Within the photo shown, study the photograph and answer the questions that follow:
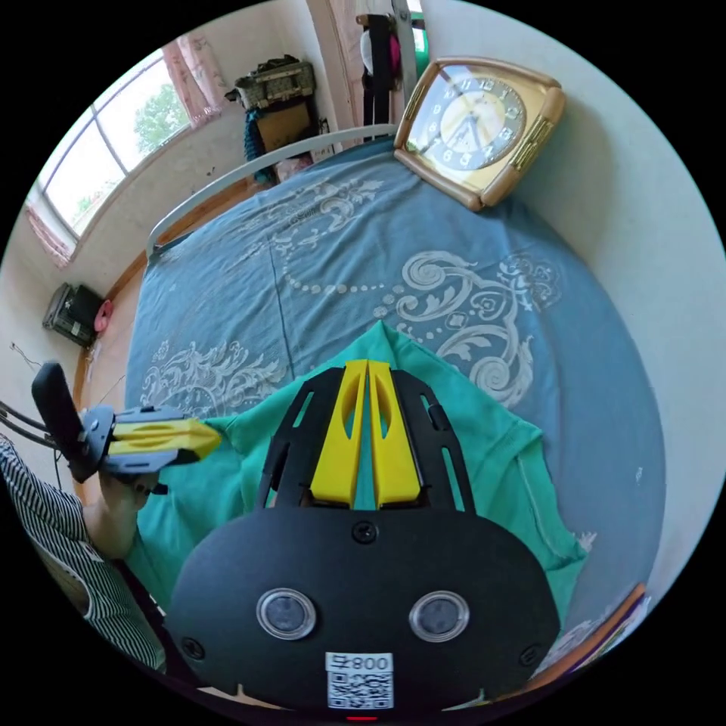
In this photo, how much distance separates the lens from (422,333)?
0.35 meters

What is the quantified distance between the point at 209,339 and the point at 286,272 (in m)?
0.23

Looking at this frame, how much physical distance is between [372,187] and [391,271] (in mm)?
385

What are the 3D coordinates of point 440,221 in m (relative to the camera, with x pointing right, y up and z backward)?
(0.182, 0.363, -0.431)

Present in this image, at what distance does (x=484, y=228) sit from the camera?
16.07 inches

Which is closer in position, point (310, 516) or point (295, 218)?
point (310, 516)

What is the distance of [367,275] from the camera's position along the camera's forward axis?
0.40 metres

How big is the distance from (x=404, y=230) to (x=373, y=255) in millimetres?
112

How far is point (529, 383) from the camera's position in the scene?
29.2cm

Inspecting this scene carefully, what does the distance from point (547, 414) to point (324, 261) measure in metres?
0.53

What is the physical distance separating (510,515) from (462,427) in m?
0.17

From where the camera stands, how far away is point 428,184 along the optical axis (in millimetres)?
493

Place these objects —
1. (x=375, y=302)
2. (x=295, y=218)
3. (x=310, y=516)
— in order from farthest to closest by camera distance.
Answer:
(x=295, y=218)
(x=375, y=302)
(x=310, y=516)

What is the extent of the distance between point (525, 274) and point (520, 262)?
1.54 inches

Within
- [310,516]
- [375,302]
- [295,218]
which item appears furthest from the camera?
[295,218]

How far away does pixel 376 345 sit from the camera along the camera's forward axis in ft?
1.07

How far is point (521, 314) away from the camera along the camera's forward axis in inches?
13.00

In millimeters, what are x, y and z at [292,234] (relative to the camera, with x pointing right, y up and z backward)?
(-197, 356, -476)

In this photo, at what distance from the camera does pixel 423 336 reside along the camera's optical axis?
34.5cm

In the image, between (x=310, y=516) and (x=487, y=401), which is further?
(x=487, y=401)

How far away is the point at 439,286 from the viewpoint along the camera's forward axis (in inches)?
14.64

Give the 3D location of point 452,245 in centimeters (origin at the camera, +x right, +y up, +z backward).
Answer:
(19.1, 27.5, -40.2)
